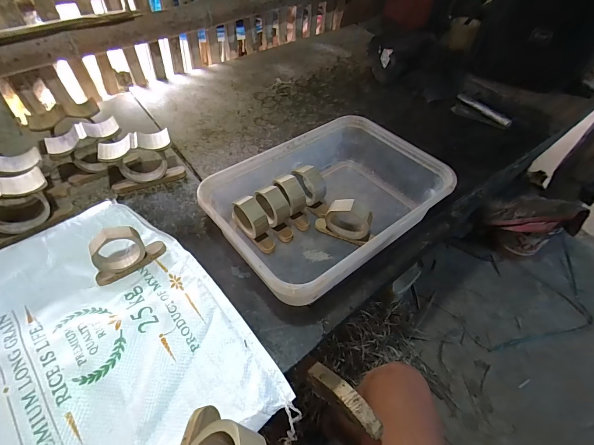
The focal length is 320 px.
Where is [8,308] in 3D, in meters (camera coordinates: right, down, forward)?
(-0.396, 0.118, 0.435)

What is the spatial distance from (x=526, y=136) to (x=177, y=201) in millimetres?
805

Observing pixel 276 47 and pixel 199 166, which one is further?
pixel 276 47

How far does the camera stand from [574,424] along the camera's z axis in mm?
843

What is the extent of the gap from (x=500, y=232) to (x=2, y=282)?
1.358m

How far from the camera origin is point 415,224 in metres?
0.544

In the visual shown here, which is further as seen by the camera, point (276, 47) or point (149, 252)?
point (276, 47)

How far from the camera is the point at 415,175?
0.570m

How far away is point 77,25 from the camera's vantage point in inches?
25.98

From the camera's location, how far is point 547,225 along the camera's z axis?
100.0 cm

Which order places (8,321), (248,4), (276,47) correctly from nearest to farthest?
(8,321)
(248,4)
(276,47)

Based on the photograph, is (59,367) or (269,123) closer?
(59,367)

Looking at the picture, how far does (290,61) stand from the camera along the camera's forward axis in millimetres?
965

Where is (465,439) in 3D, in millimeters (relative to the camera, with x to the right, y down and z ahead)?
(449, 580, 844)

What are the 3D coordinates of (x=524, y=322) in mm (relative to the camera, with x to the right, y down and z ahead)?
(758, 336, 1058)

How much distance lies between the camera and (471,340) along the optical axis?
1017mm

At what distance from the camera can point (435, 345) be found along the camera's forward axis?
100.0cm

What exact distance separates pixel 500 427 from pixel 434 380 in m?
0.187

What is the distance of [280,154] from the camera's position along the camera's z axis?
1.795 ft

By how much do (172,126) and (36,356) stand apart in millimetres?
519

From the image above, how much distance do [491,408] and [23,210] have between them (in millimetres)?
1208

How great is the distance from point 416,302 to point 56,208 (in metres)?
1.055

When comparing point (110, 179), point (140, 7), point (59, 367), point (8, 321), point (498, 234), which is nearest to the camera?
point (59, 367)
